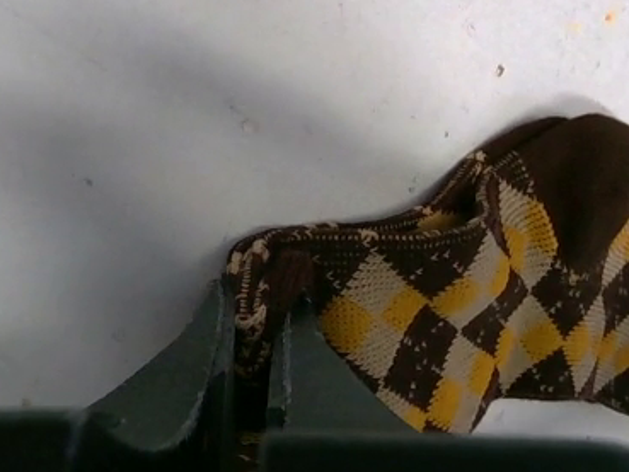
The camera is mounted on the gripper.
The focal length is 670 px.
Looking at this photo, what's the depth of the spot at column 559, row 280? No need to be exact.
Roughly 0.20m.

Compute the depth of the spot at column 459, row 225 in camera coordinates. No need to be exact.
0.18m.

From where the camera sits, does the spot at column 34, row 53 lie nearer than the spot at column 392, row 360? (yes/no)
Yes.

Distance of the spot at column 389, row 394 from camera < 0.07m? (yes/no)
No.

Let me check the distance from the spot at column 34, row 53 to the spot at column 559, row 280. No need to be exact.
roughly 0.16m

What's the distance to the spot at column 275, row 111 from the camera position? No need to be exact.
Its depth is about 0.15m.

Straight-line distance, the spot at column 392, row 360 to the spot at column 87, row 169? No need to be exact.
~0.09m

